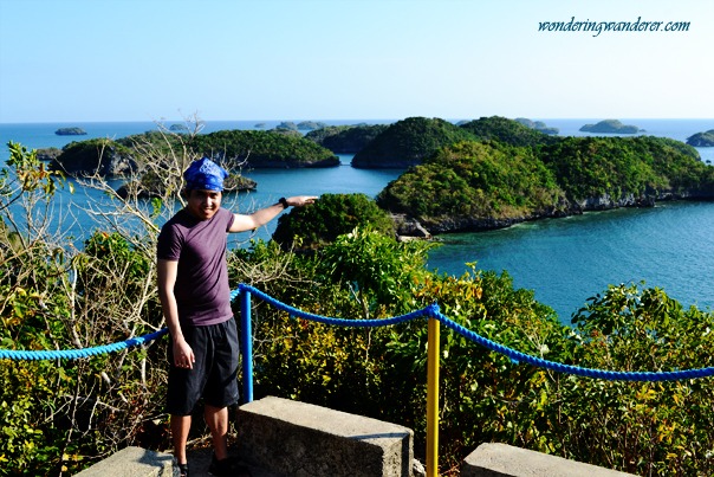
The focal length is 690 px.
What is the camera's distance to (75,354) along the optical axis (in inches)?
149

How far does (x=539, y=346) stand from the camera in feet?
14.7

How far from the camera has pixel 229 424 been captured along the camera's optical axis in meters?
5.19

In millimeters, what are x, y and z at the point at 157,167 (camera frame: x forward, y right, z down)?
(6211, -1781, -634)

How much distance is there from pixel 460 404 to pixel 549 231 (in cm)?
6615

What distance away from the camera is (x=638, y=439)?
427 centimetres

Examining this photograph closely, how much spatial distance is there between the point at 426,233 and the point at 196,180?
61.3 metres

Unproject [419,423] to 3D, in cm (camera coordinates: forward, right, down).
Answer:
(486, 43, 129)

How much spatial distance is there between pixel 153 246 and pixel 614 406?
3.83 m

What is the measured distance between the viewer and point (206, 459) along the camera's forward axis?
4.39 metres

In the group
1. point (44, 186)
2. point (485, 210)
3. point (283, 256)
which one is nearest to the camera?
point (44, 186)

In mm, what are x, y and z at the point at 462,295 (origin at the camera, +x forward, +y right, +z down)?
(5270, 803, 430)

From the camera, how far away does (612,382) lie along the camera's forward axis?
14.4 ft

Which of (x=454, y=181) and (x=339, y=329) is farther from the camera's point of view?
(x=454, y=181)

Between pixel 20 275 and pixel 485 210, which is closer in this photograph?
pixel 20 275

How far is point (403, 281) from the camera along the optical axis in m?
5.81

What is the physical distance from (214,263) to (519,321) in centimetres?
309

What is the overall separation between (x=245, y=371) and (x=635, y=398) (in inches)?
99.0

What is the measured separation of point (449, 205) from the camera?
68.9 meters

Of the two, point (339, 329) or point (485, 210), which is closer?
point (339, 329)

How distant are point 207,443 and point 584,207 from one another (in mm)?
79677

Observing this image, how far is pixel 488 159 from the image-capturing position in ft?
248

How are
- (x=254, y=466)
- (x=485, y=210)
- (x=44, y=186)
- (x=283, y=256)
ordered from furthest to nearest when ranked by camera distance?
1. (x=485, y=210)
2. (x=283, y=256)
3. (x=44, y=186)
4. (x=254, y=466)
